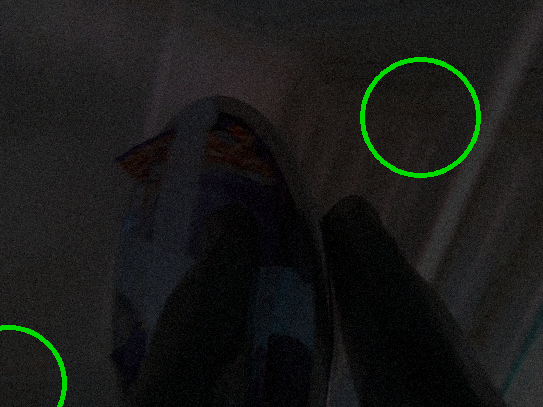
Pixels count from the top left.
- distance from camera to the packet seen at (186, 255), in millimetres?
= 123
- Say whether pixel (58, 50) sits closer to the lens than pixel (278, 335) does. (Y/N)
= N
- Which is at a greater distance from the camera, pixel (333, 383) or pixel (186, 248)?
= pixel (186, 248)
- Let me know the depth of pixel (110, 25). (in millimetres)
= 228
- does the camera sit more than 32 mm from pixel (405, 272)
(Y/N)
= Y
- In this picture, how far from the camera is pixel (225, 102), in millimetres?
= 124
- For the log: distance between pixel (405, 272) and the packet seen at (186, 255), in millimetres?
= 80
